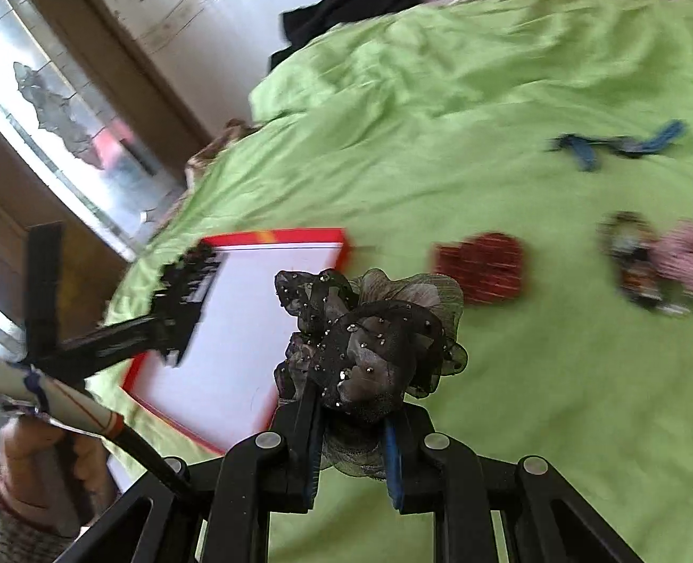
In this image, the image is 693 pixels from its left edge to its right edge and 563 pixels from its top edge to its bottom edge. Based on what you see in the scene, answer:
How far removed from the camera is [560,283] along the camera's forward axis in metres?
0.233

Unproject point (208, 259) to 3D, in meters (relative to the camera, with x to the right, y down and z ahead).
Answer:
(-0.120, -0.020, 0.267)

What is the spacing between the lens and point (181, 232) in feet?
1.983

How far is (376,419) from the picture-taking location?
9.2cm

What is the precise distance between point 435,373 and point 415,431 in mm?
32

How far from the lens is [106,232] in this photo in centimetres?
89.1

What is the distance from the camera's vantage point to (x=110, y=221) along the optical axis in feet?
2.952

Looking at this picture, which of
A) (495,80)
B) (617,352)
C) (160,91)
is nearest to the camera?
(617,352)

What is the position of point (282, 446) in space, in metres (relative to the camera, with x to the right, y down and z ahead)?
(-0.016, 0.041, 0.074)

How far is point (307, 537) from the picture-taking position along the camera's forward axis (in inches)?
7.43

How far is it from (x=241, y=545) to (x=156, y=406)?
0.383 m

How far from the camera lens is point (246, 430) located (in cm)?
26.9

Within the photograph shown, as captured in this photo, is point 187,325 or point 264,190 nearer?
point 187,325

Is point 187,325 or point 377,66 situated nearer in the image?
point 187,325

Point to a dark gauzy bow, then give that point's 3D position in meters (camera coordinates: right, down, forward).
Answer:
(374, 334), at (0.009, 0.017, 0.102)

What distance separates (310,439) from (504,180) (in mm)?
349

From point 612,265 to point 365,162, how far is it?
367 millimetres

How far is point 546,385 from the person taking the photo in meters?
0.196
